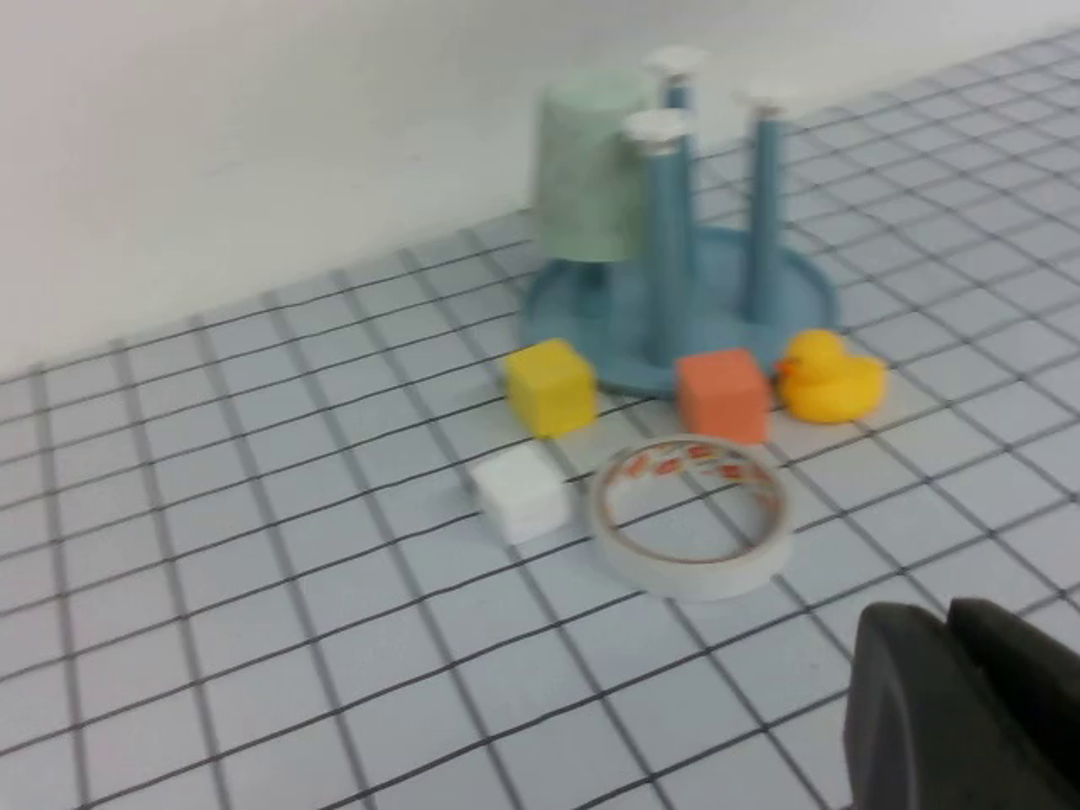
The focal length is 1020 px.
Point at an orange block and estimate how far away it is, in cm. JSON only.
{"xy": [721, 383], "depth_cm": 46.2}
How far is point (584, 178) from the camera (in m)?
0.489
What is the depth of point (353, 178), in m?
0.614
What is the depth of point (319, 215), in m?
0.617
